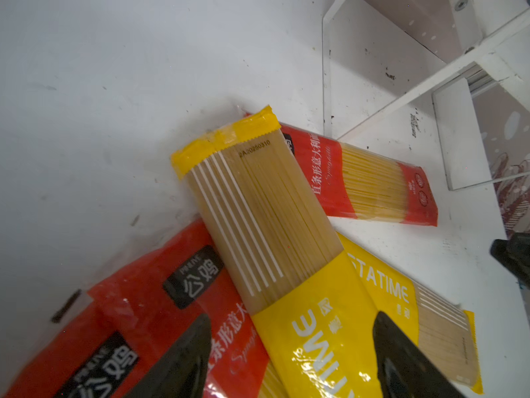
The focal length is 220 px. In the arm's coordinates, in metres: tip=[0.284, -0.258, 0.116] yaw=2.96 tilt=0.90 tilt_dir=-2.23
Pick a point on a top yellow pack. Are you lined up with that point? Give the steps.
Top yellow pack: at (273, 223)
Where the gripper would land, going straight down: (234, 303)
Offset right in the image ≈ 0.019 m
Offset up in the image ≈ 0.051 m
Image right, in the arm's axes = (cos(yaw), sin(yaw)) = (cos(2.96), sin(2.96)) = (-0.984, 0.181)
Image up, in the arm's axes = (-sin(yaw), cos(yaw)) = (-0.181, -0.984)
Move = offset right × image right + offset up × image up = 0.019 × (-0.984, 0.181) + 0.051 × (-0.181, -0.984) = (-0.028, -0.047) m
Target = tip + move = (0.284, -0.258) + (-0.028, -0.047) = (0.256, -0.305) m
Distance to move = √((-0.028)² + (-0.047)²) = 0.055 m
Lined up (within 0.02 m)? 0.055 ≥ 0.02, so no
